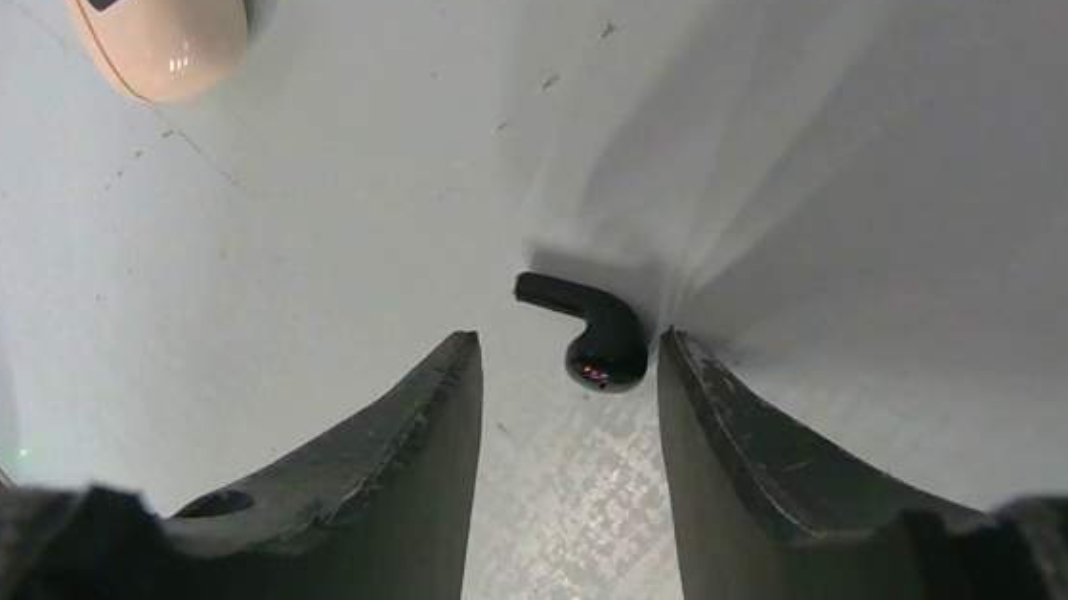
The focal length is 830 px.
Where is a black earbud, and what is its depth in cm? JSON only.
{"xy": [610, 348], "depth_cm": 14.9}
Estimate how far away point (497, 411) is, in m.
0.19
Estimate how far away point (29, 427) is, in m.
0.38
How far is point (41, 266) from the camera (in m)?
0.30
